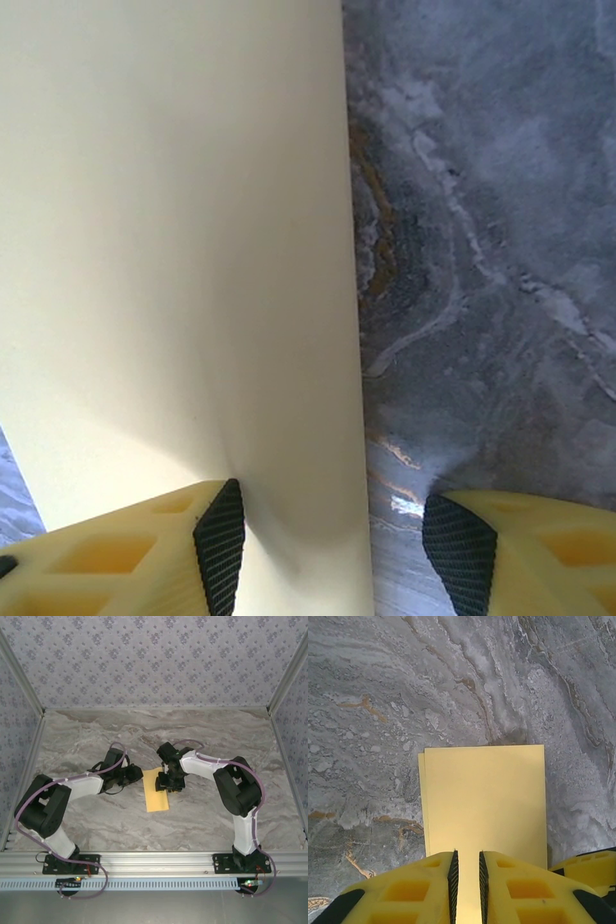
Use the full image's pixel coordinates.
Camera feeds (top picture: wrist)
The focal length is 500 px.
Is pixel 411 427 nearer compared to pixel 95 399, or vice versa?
pixel 411 427

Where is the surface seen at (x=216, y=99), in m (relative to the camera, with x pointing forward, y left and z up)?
(0.067, 0.012, 0.028)

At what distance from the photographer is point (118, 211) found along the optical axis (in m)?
0.08

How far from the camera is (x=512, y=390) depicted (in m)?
0.07

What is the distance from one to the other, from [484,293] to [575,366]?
0.02 meters

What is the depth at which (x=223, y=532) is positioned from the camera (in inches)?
3.31

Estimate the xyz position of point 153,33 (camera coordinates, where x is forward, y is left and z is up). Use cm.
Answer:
(6.6, 2.0, 3.6)

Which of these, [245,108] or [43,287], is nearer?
[245,108]

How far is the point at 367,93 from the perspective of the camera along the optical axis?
6.1 centimetres

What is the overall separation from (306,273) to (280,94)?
0.082 feet

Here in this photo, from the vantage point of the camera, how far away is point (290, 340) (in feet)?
0.27

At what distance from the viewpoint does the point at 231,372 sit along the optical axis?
8.8 centimetres

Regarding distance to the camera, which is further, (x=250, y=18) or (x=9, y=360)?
(x=9, y=360)

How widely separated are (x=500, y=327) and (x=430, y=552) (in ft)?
0.16

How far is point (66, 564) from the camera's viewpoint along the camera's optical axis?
0.07 metres

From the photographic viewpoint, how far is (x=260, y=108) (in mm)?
66

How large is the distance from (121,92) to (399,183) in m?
0.04

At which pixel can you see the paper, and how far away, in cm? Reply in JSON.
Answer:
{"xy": [146, 256], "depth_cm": 8.3}
